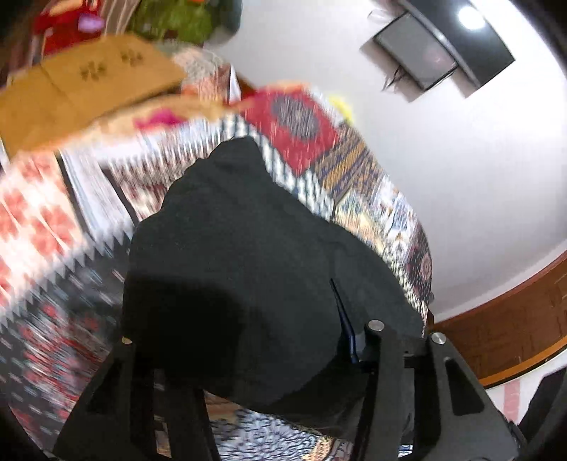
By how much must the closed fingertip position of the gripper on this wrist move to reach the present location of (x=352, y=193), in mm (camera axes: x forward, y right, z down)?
(309, 144, -111)

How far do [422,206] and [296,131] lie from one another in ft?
4.070

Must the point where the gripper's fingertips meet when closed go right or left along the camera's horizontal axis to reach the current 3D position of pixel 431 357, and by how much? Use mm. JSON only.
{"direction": "right", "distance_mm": 55}

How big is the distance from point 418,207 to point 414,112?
0.627m

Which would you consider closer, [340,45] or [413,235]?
[413,235]

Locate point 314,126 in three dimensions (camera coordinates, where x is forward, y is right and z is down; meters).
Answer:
(0.403, 0.061, -0.209)

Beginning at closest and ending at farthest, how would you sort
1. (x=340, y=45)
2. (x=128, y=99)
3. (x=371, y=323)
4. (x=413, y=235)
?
1. (x=371, y=323)
2. (x=128, y=99)
3. (x=413, y=235)
4. (x=340, y=45)

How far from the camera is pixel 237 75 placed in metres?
0.621

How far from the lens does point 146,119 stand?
276mm

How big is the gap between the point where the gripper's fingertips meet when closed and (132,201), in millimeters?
151

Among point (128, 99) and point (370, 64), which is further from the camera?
point (370, 64)

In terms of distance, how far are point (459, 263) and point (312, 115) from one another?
1.721m

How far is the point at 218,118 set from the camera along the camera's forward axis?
0.307 meters

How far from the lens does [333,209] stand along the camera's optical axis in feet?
1.272

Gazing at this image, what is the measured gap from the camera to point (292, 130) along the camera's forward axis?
36.2 centimetres

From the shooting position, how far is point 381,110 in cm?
99.5

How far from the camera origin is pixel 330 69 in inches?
37.53

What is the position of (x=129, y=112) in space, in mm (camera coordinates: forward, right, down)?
(265, -267, -202)

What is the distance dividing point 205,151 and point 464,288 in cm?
219.5

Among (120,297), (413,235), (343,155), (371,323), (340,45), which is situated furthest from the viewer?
(340,45)

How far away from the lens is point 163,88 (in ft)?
1.300

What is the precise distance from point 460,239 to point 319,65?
4.941 feet

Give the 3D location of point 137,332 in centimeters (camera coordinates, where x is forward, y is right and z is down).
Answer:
(6.6, -5.9, 4.2)

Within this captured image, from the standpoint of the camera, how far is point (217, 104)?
1.293ft

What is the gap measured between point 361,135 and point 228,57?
1001mm

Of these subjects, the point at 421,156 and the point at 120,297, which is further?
the point at 421,156

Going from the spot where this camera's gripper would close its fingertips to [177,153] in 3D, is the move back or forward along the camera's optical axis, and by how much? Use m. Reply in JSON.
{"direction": "forward", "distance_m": 0.117}
